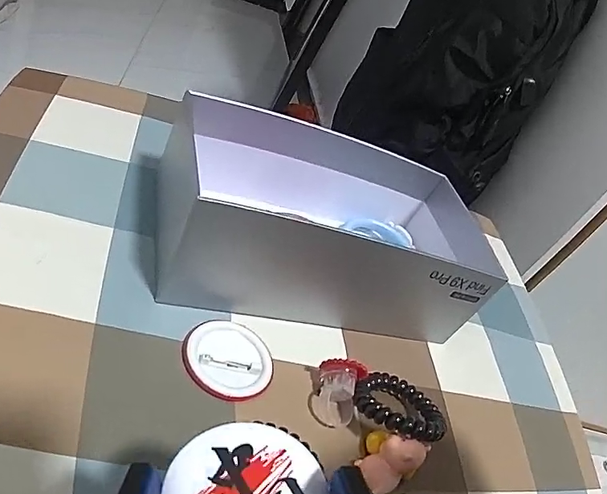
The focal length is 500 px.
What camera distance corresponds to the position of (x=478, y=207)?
66.9 centimetres

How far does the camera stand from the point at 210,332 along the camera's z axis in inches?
8.68

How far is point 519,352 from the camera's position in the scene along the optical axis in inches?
13.51

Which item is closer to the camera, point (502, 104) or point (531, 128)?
point (502, 104)

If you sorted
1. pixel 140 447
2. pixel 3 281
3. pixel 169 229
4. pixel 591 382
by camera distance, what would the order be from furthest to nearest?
pixel 591 382
pixel 169 229
pixel 3 281
pixel 140 447

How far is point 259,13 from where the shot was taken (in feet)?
7.44

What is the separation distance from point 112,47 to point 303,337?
1407mm

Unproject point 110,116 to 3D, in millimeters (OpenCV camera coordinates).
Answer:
(-128, -96, 317)

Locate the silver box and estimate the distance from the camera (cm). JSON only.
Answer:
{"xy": [308, 261], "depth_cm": 22.5}

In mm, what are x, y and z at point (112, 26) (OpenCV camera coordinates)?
(-606, -784, 1478)

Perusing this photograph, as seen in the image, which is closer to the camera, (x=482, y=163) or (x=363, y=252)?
(x=363, y=252)

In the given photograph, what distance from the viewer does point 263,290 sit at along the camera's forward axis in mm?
232

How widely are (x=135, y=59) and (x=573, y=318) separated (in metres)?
1.30

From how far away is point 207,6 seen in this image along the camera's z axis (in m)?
2.02

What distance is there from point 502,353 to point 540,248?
26.7 cm

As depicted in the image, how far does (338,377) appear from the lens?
0.22 metres

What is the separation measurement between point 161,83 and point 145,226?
1.18 metres

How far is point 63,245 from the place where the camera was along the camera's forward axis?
0.22 m
